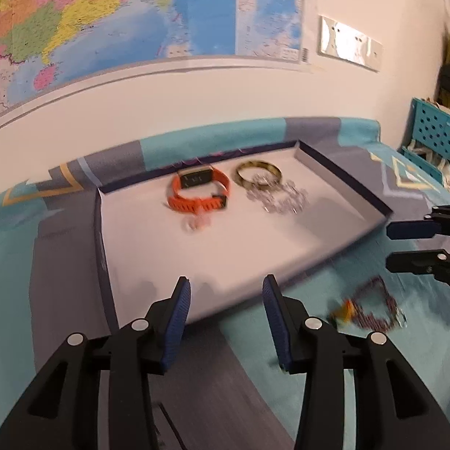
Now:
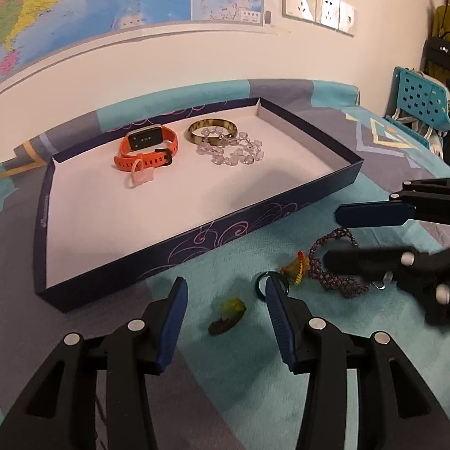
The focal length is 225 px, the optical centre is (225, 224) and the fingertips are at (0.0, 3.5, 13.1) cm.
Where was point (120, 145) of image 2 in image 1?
[170, 183]
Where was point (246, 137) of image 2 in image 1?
[293, 186]
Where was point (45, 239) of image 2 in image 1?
[108, 283]
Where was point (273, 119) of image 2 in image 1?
[310, 162]
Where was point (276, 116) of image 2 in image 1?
[314, 160]
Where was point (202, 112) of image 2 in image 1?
[246, 153]
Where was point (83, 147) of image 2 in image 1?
[130, 181]
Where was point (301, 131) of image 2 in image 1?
[336, 177]
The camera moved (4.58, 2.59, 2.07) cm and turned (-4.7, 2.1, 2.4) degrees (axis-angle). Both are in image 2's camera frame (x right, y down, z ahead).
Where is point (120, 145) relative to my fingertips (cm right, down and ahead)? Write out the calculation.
In image 1: (170, 183)
Lens distortion: too large to triangulate
Depth by eye ≈ 21.6 cm
Right of the camera ≈ -11.5 cm
Down from the camera ≈ -8.6 cm
From the fingertips = (right, down, depth) - fingertips = (-11.5, -8.6, 21.6) - (0.0, 3.5, 13.1) = (-11.5, -12.1, 8.5) cm
Between the fingers? no
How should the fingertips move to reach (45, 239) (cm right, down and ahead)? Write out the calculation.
In image 1: (108, 283)
Lens distortion: too large to triangulate
Depth by eye ≈ 13.2 cm
Right of the camera ≈ -13.9 cm
Down from the camera ≈ 1.2 cm
From the fingertips = (right, down, depth) - fingertips = (-13.9, 1.2, 13.2) - (0.0, 3.5, 13.1) = (-13.9, -2.3, 0.1) cm
Between the fingers? no
